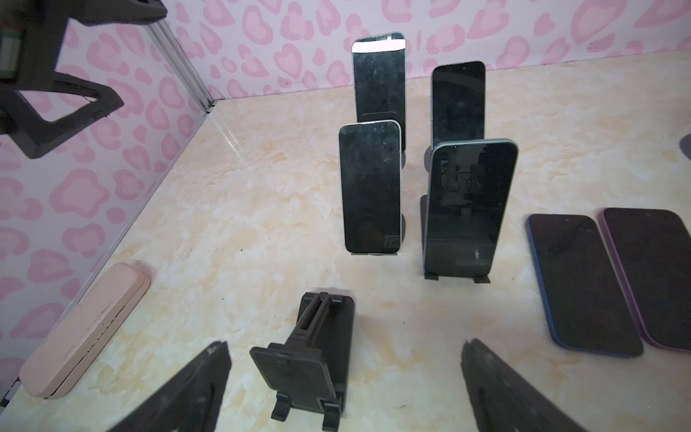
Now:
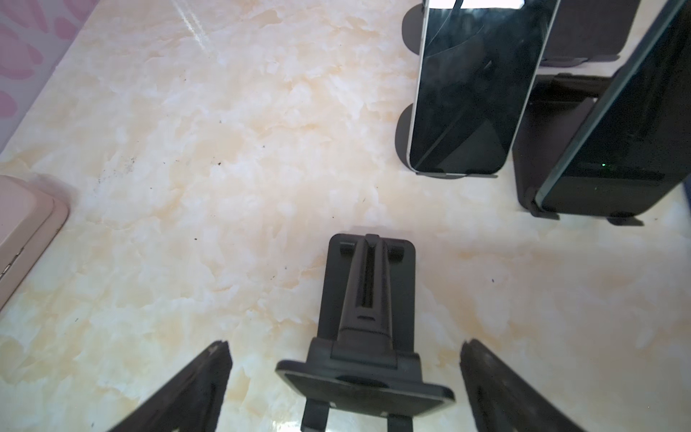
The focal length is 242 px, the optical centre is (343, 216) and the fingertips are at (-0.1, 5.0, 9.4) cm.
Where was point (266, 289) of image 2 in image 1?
[261, 331]
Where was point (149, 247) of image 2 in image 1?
[194, 304]
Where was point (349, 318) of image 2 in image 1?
[293, 334]
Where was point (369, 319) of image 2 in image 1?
[302, 335]
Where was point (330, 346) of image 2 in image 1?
[279, 346]
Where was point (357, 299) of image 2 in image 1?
[301, 326]
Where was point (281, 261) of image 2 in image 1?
[272, 312]
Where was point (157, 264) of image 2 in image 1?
[198, 315]
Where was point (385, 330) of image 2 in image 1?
[309, 340]
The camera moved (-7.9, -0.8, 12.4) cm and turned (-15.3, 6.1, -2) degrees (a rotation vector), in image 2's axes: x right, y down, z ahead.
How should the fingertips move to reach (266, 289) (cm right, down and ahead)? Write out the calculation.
Same point in image 1: (261, 331)
Lens distortion: small, but non-square pixels can throw off triangulation
Estimated depth ~ 20.0 cm
Right of the camera ~ -6.4 cm
Down from the camera ~ 5.6 cm
From the fingertips = (right, down, depth) - fingertips = (-6.4, 5.6, 20.0) - (-0.1, 5.0, 9.4) = (-6.3, 0.6, 10.6) cm
Would the fingertips close on that exact spot? no
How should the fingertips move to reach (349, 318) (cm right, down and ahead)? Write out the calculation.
Same point in image 1: (293, 334)
Lens distortion: small
With the camera's turn undone = (293, 334) rotated by (15.3, -6.1, 2) degrees = (268, 262)
Shift in x = 268 - 349 = -81 px
Pixels from centre = 268 - 343 = -75 px
Depth = (focal length * move right - pixels from centre * move ahead) / shift = (242 * (-7.9) - (-75) * 12.4) / (-81) = (-1911.8 - (-930)) / (-81) = -981.8 / (-81) = 12.1 cm
Right of the camera ~ 0.3 cm
Down from the camera ~ 4.8 cm
From the fingertips = (right, down, depth) - fingertips = (0.3, 4.8, 12.1) - (-0.1, 5.0, 9.4) = (0.4, -0.2, 2.7) cm
Would the fingertips close on that exact spot? no
